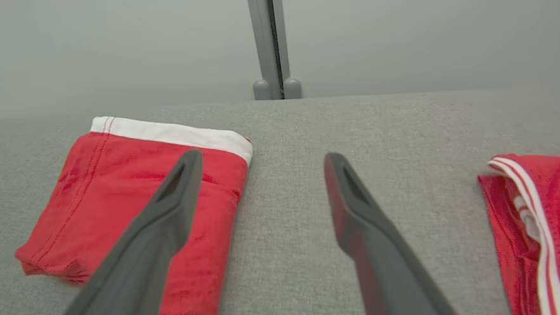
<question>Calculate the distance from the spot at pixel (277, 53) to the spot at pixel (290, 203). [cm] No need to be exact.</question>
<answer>That's roughly 48 centimetres.</answer>
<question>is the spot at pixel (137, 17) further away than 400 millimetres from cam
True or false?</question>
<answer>true</answer>
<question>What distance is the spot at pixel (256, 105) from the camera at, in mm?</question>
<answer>414 millimetres or so.</answer>
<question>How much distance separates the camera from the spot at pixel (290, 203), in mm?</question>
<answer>266 millimetres, roughly.</answer>
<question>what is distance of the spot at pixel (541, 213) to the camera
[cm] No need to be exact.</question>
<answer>I'd say 20 centimetres.</answer>
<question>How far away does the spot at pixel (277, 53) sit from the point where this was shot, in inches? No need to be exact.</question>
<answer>26 inches from the camera.</answer>
